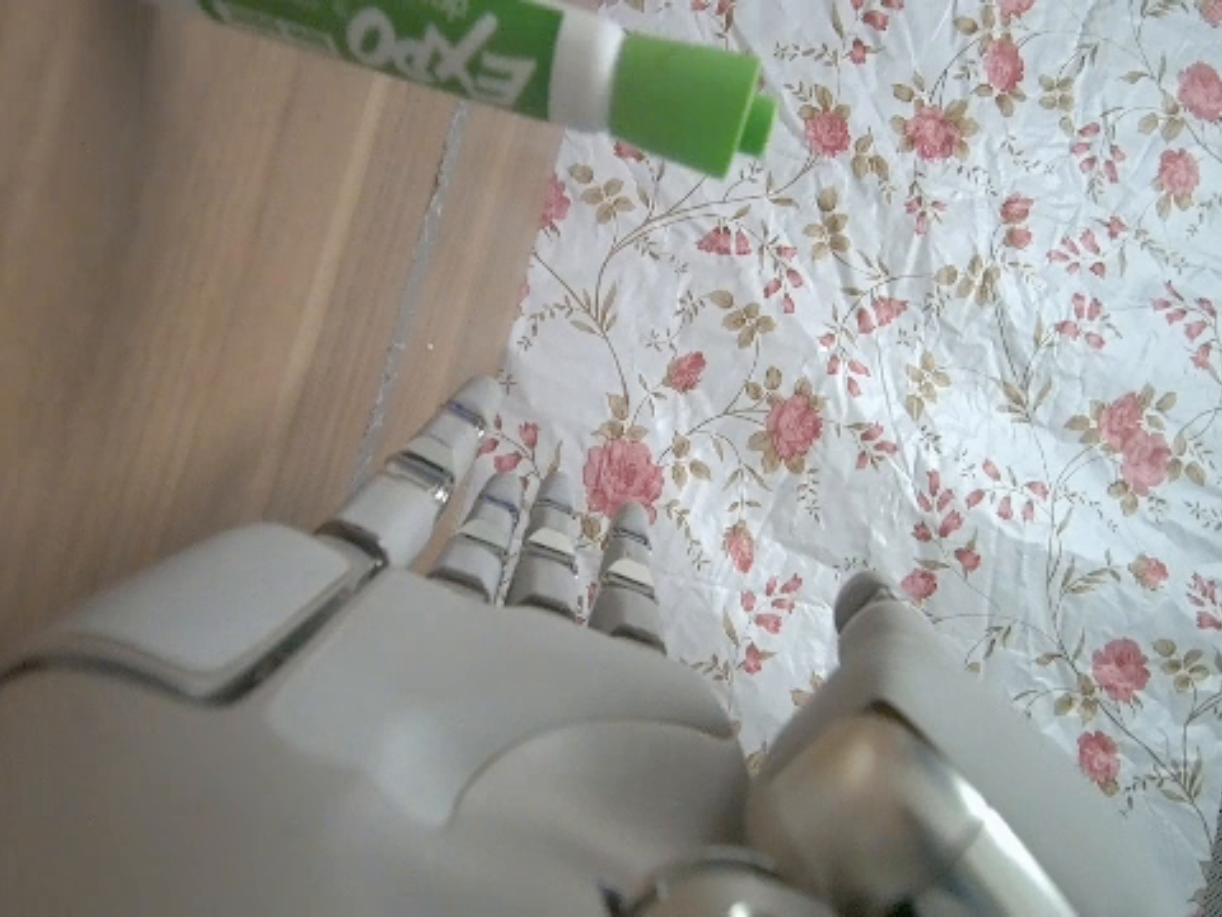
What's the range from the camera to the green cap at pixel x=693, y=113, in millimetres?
94 millimetres
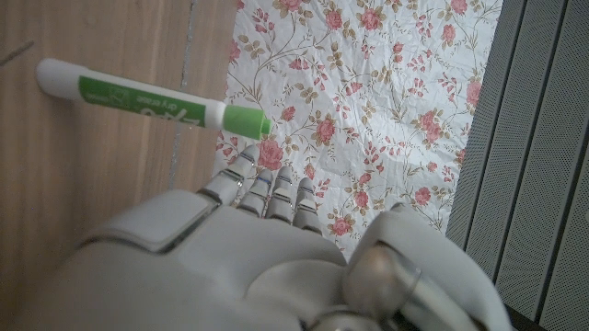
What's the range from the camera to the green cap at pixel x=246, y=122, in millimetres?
123 millimetres
